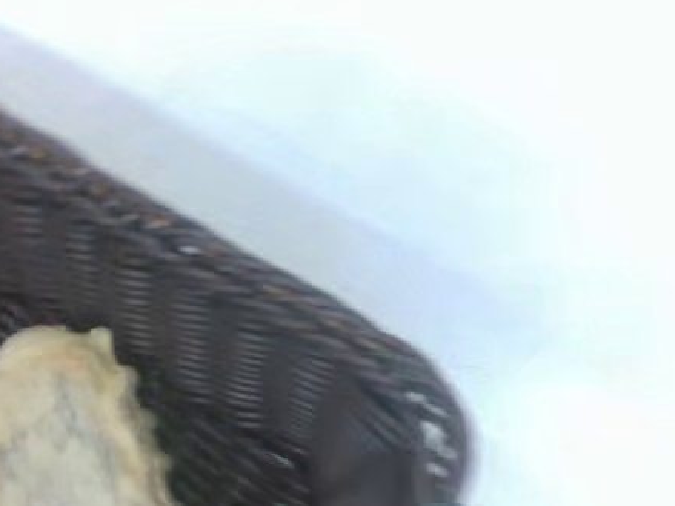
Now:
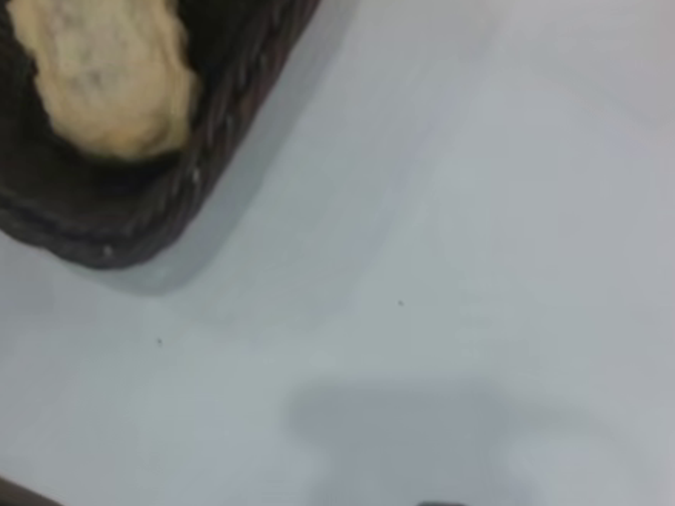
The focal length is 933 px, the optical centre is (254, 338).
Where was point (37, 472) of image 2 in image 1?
out of view
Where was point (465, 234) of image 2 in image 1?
out of view
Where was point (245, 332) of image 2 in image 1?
out of view
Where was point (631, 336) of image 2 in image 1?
out of view
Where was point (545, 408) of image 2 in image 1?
out of view
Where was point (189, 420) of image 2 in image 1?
out of view
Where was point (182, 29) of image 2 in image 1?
out of view
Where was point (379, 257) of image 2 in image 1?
out of view
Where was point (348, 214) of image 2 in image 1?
out of view
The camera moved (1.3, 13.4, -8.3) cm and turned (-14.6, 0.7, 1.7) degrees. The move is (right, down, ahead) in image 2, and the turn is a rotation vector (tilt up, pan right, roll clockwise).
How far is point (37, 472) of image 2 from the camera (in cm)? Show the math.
Same point in image 1: out of view, so can't triangulate
Estimated depth ≈ 42.1 cm
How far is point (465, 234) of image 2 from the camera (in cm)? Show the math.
Same point in image 1: out of view, so can't triangulate
Estimated depth ≈ 42.2 cm
